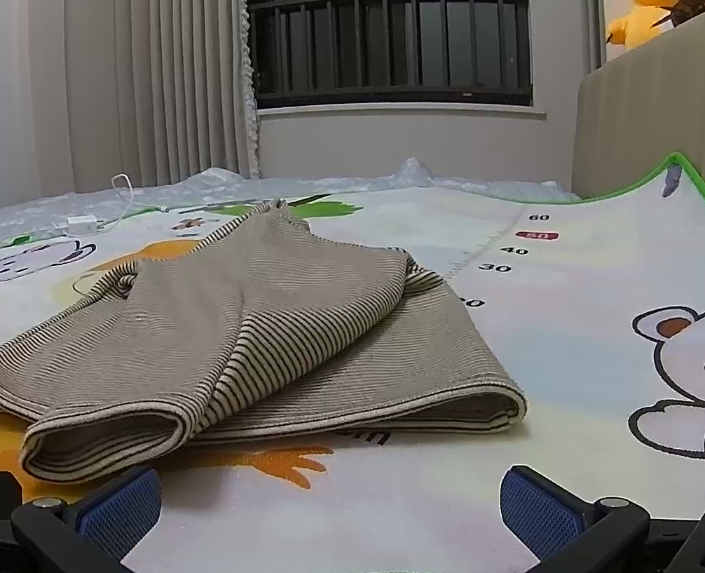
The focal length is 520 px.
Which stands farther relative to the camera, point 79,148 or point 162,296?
point 79,148

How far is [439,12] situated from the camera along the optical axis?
7.177 feet

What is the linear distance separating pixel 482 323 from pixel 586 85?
111.6 cm

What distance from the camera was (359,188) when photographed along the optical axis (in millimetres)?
1138

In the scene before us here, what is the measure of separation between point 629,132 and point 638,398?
69.7cm

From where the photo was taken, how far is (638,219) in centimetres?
57.7

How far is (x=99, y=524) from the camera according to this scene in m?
0.09

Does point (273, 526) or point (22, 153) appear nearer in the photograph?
point (273, 526)

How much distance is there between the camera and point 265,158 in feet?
8.00

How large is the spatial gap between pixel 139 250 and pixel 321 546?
1.823ft

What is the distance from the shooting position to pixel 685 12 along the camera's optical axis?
0.81 m

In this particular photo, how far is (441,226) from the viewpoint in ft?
2.33

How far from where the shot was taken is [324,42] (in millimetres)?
2346

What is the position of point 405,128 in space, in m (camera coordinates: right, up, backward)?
(0.235, 0.699, -2.240)

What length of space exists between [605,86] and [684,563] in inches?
45.10

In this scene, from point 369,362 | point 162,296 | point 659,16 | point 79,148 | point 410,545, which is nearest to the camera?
point 410,545

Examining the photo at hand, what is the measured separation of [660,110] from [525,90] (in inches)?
65.68

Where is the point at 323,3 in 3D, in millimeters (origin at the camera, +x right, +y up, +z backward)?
(-123, 1361, -2253)

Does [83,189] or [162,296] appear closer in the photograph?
[162,296]

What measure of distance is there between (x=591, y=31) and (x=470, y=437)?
7.148 ft

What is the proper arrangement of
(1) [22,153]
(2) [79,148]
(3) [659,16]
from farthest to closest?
(2) [79,148] → (1) [22,153] → (3) [659,16]

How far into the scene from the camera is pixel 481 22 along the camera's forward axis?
7.061 ft

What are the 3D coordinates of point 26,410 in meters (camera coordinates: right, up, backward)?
(-0.173, -0.062, -0.234)
